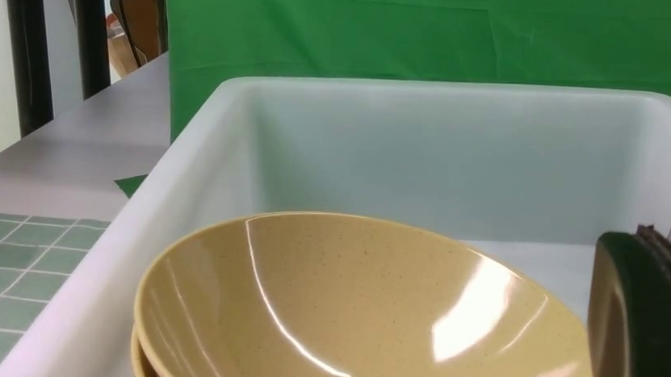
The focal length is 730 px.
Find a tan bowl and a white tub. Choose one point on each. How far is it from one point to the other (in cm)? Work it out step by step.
Tan bowl: pixel (291, 296), depth ≈ 42.6 cm
White tub: pixel (521, 167), depth ≈ 67.0 cm
Gap in the image plane ≈ 18.7 cm
Depth gap = 67.0 - 42.6 = 24.4 cm
Total distance = √(gap in the image plane² + depth gap²) = √(18.7² + 24.4²) = 30.7 cm
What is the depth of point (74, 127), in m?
0.993
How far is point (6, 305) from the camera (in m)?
0.594
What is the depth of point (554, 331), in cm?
37.8
